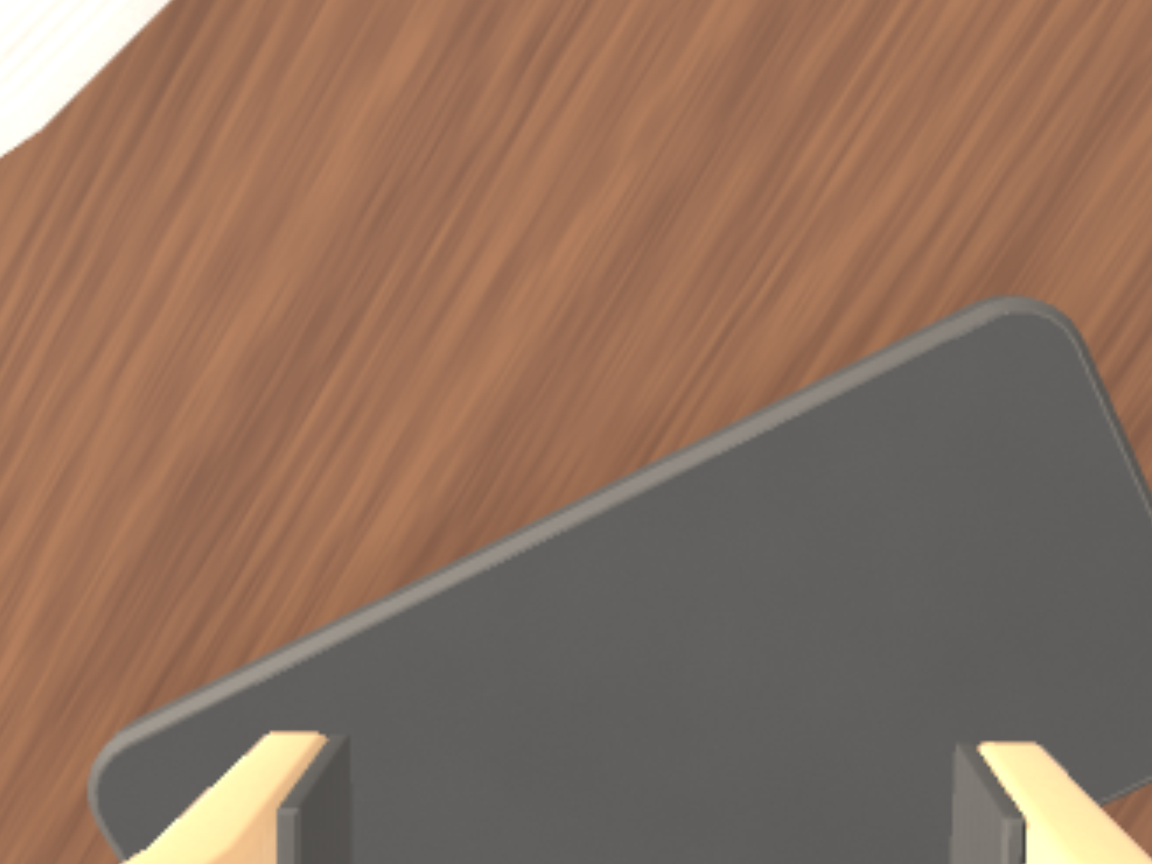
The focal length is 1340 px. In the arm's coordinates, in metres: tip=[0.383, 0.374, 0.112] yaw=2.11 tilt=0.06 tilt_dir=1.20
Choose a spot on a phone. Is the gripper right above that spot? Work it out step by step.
Phone: at (705, 711)
Going straight down, the gripper lands at: (639, 669)
Gap right in the picture: about 0.010 m
Gap up in the picture: about -0.007 m
Picture right, in the arm's axes = (cos(yaw), sin(yaw)) = (cos(2.11), sin(2.11)) = (-0.513, 0.858)
Picture up, in the arm's axes = (-sin(yaw), cos(yaw)) = (-0.858, -0.513)
Move = gap right * picture right + gap up * picture up = 0.010 * (-0.513, 0.858) + (-0.007) * (-0.858, -0.513) = (0.001, 0.012) m
New position = tip + move = (0.383, 0.374) + (0.001, 0.012) = (0.384, 0.386) m
Length of the move = sqrt(0.001^2 + 0.012^2) = 0.012 m
Lined up (within 0.02 m)? 0.012 < 0.02, so yes
